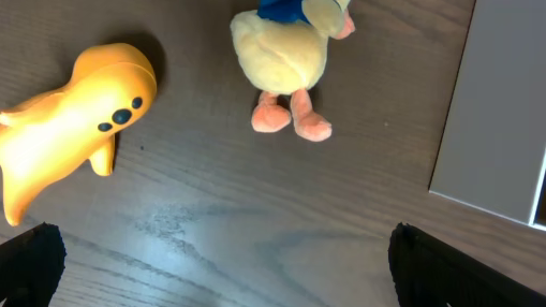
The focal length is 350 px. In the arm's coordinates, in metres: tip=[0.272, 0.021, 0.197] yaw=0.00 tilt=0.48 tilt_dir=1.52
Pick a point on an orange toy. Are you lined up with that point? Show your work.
Orange toy: at (54, 132)
Where the gripper would land: (214, 165)
Error right in the image ≈ -0.111 m
Error up in the image ≈ 0.029 m
Image right, in the arm's axes = (cos(yaw), sin(yaw)) = (cos(0.00), sin(0.00)) = (1.000, 0.000)
Image up, in the arm's axes = (-sin(yaw), cos(yaw)) = (0.000, 1.000)
Move = error right * image right + error up * image up = -0.111 * (1.000, 0.000) + 0.029 * (0.000, 1.000) = (-0.111, 0.029) m
Goal = tip + move = (0.272, 0.021) + (-0.111, 0.029) = (0.161, 0.050) m
Distance to move = sqrt((-0.111)^2 + 0.029^2) = 0.115 m
Lined up (within 0.02 m)? 0.115 >= 0.02, so no
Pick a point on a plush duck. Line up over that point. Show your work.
Plush duck: at (282, 32)
Where the gripper would land: (214, 165)
Error right in the image ≈ 0.046 m
Error up in the image ≈ 0.099 m
Image right, in the arm's axes = (cos(yaw), sin(yaw)) = (cos(0.00), sin(0.00)) = (1.000, 0.000)
Image up, in the arm's axes = (-sin(yaw), cos(yaw)) = (0.000, 1.000)
Move = error right * image right + error up * image up = 0.046 * (1.000, 0.000) + 0.099 * (0.000, 1.000) = (0.046, 0.099) m
Goal = tip + move = (0.272, 0.021) + (0.046, 0.099) = (0.318, 0.120) m
Distance to move = sqrt(0.046^2 + 0.099^2) = 0.109 m
Lined up before the move (within 0.02 m)? 0.109 >= 0.02, so no
